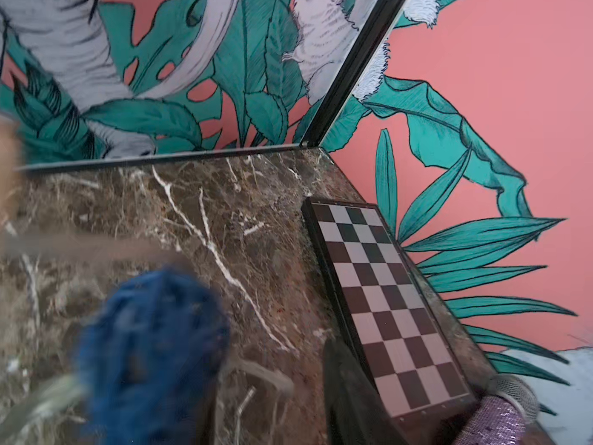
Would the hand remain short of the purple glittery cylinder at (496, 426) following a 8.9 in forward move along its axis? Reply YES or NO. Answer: NO.
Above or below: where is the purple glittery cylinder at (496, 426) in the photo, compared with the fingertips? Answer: Below.
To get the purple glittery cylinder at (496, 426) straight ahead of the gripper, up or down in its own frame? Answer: down
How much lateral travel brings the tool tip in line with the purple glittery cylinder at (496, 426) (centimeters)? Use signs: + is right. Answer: 24.8
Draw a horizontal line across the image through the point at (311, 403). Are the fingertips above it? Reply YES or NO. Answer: YES.
